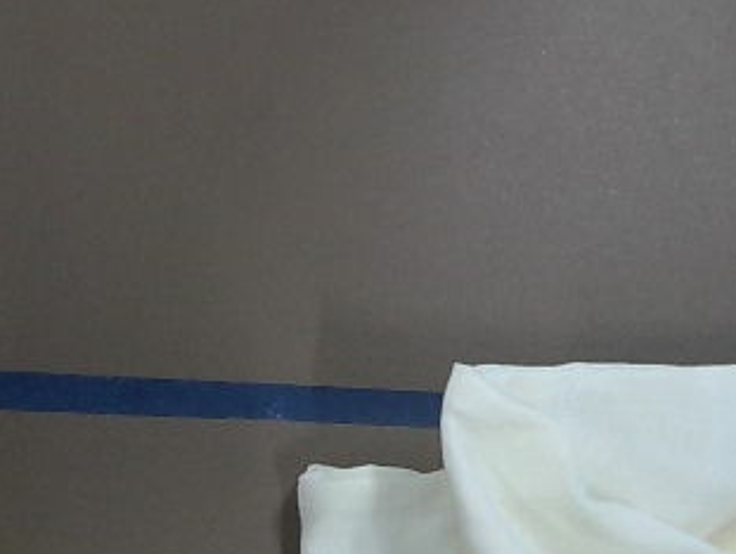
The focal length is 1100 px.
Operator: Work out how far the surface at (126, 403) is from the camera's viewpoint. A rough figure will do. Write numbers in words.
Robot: two hundred ninety-six millimetres
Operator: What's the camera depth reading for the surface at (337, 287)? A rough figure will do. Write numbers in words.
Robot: three hundred sixteen millimetres
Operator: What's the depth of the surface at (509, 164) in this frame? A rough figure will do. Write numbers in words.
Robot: three hundred thirty-seven millimetres
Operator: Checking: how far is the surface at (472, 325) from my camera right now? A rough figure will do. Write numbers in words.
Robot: three hundred nineteen millimetres
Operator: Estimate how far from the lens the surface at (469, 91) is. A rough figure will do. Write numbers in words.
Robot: three hundred forty-three millimetres
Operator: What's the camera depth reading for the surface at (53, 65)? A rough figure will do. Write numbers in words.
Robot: three hundred twenty-four millimetres
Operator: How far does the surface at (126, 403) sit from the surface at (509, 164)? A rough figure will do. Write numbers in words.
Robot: one hundred thirty-three millimetres
